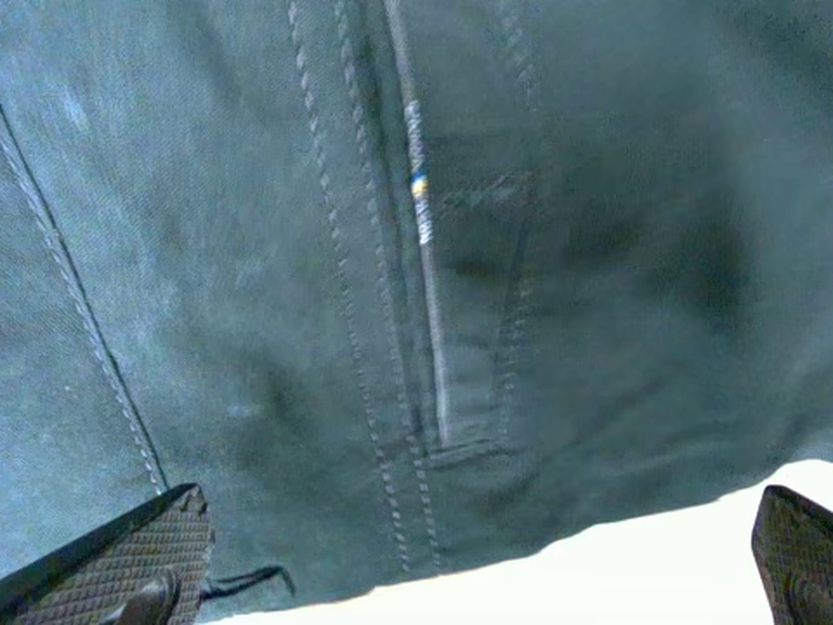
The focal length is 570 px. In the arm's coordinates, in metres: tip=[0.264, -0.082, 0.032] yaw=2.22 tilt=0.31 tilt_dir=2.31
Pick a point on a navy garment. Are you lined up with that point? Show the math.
Navy garment: pixel (445, 271)
Going straight down, the gripper lands at: (425, 379)
Offset right in the picture ≈ 0.005 m
Offset up in the picture ≈ 0.026 m
Picture right, in the arm's axes = (cos(yaw), sin(yaw)) = (cos(2.22), sin(2.22)) = (-0.605, 0.797)
Picture up, in the arm's axes = (-sin(yaw), cos(yaw)) = (-0.797, -0.605)
Move = offset right × picture right + offset up × picture up = 0.005 × (-0.605, 0.797) + 0.026 × (-0.797, -0.605) = (-0.024, -0.012) m
Goal = tip + move = (0.264, -0.082) + (-0.024, -0.012) = (0.240, -0.094) m
Length of the move = √((-0.024)² + (-0.012)²) = 0.027 m
Lined up (within 0.02 m)? 0.027 ≥ 0.02, so no
